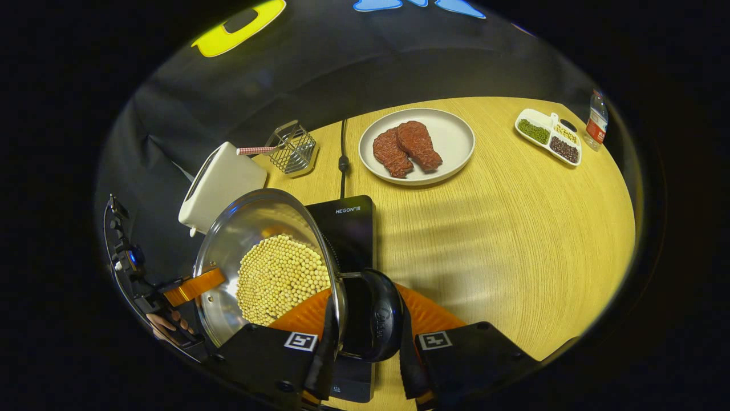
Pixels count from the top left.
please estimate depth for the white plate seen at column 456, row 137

0.283m.

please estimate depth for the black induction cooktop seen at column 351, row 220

0.222m.

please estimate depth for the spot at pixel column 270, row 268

0.203m.

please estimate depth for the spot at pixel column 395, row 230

0.253m.

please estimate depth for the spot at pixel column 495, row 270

0.173m.

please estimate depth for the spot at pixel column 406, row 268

0.221m.

